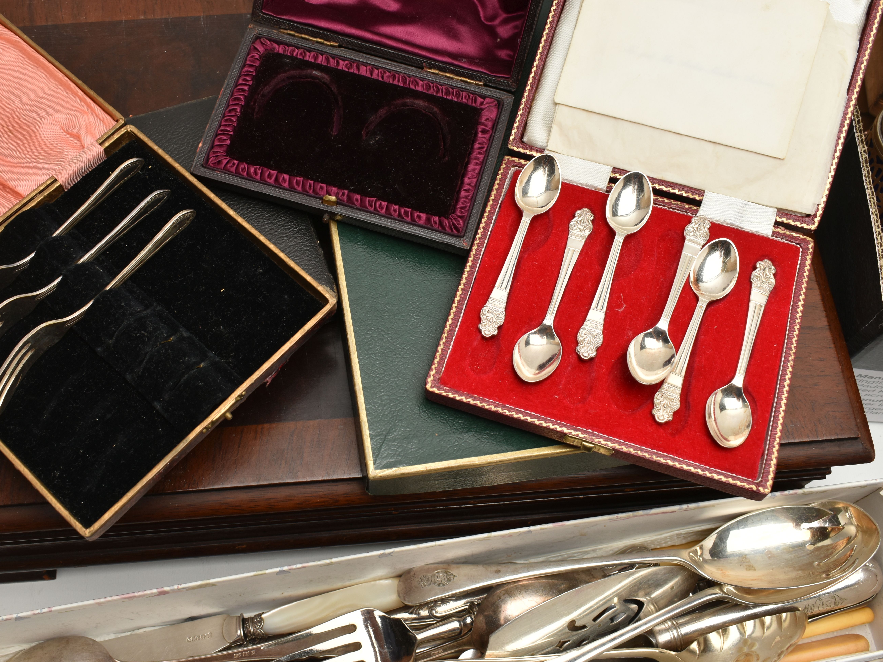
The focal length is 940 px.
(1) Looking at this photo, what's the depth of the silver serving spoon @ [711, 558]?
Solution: Approximately 17.6 inches.
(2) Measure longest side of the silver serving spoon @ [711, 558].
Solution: 9.1 inches end to end.
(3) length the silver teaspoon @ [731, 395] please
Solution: About 3.5 inches.
